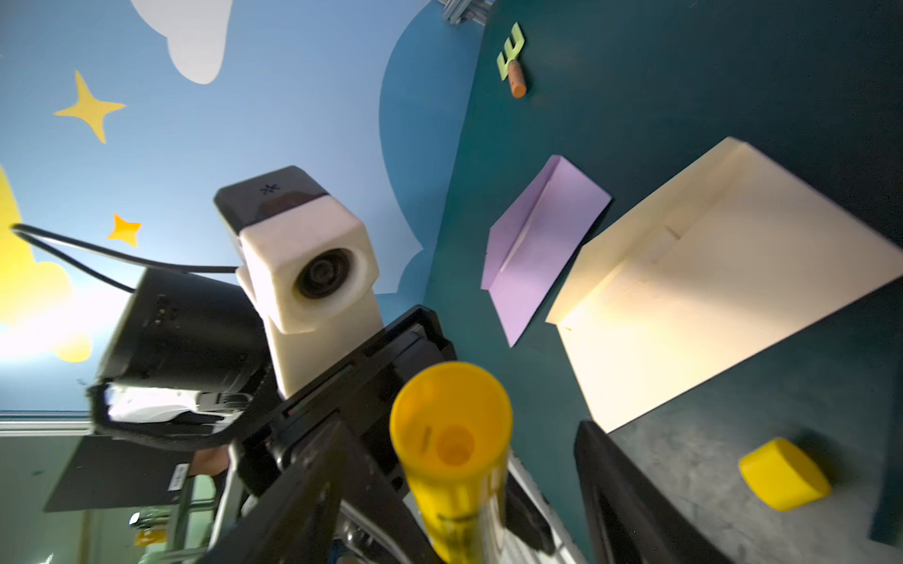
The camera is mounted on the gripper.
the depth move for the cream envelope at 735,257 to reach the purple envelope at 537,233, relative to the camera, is farther
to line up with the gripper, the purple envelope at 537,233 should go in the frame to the left.
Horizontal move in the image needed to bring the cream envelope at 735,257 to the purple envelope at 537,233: left.
